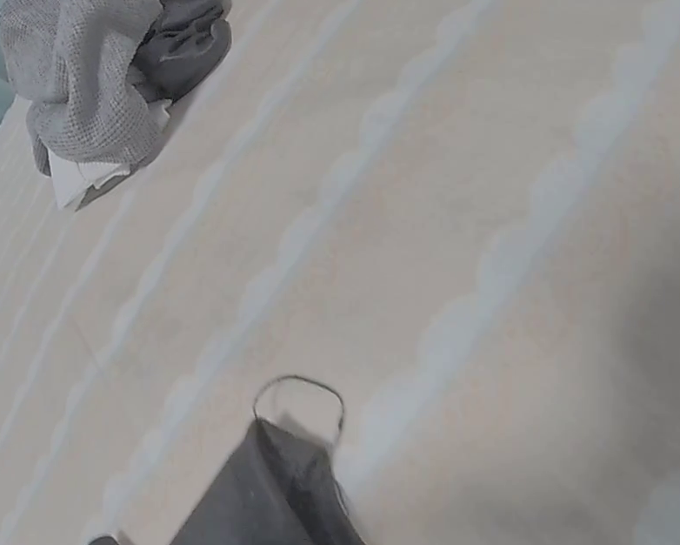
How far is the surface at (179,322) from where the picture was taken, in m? 0.199 metres
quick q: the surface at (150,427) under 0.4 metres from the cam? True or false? true
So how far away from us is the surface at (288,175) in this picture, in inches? 8.0 inches
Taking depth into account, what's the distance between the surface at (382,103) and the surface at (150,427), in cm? 17.1 centimetres
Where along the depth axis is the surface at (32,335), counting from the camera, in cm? 28.7 centimetres
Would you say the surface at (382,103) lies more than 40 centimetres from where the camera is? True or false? false
